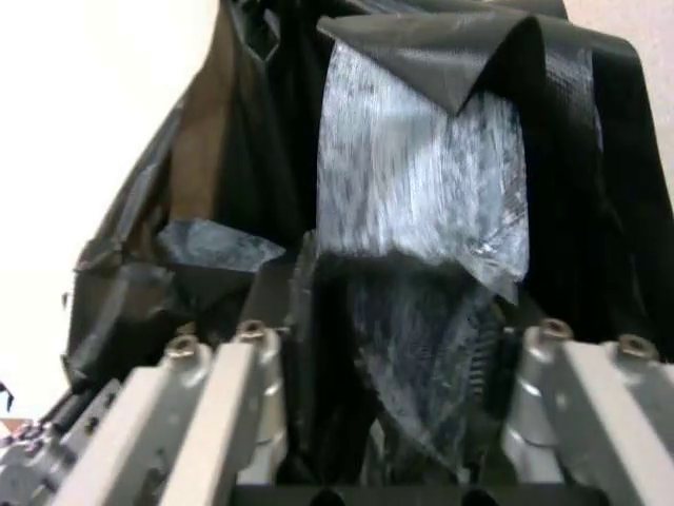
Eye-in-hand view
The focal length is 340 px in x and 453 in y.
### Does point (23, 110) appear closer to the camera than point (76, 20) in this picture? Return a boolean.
False

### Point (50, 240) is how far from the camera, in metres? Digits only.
0.352

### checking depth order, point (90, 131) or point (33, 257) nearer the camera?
point (90, 131)

